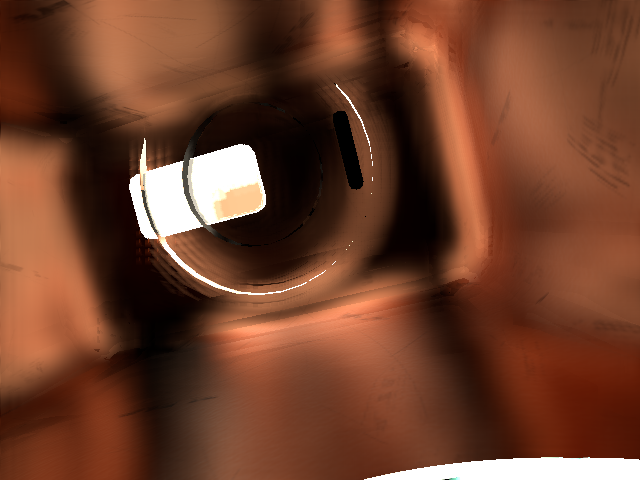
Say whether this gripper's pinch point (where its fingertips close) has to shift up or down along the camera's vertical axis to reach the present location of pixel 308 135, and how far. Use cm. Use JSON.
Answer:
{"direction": "up", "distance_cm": 2.2}

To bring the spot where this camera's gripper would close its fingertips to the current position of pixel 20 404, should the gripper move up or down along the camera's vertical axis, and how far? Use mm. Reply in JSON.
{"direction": "down", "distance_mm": 16}

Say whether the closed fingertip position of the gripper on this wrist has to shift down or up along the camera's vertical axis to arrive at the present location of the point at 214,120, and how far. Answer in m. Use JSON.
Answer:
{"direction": "up", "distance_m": 0.024}

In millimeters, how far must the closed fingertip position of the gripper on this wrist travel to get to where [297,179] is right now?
98

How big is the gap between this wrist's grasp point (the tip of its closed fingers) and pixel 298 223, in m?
0.097

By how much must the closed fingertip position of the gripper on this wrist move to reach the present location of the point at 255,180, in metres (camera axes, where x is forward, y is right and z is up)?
(-0.097, -0.017, 0.014)

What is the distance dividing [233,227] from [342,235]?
0.019 m

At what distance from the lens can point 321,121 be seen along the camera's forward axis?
0.201ft

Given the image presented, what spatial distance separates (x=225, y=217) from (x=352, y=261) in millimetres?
23

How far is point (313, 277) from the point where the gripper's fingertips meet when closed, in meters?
0.097

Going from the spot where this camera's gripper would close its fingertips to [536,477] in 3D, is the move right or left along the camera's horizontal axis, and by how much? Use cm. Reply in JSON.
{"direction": "right", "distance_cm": 2.5}

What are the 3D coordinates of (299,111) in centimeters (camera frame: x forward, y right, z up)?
(6.1, -0.3, 2.2)

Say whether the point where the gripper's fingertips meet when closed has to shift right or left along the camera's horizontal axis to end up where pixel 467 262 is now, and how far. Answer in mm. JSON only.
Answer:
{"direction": "right", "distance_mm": 17}

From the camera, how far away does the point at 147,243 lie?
6.6cm

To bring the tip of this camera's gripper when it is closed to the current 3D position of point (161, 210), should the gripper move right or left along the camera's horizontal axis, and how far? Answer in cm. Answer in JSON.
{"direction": "left", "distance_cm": 3.4}

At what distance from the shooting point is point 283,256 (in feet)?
0.208

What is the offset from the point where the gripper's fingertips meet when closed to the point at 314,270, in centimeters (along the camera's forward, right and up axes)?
(-9.7, -0.7, -0.1)

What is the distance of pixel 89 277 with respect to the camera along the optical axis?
0.210 ft

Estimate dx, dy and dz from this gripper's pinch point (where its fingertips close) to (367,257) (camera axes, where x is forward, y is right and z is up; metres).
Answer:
(-0.098, 0.002, 0.001)
